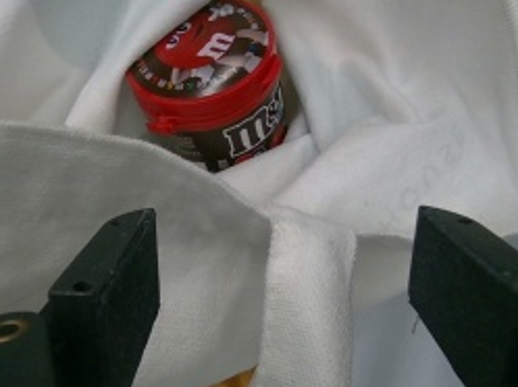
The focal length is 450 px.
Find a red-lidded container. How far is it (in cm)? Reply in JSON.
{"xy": [204, 80], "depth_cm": 17.5}
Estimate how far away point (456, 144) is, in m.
0.191
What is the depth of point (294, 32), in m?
0.237
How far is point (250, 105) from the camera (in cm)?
18.3
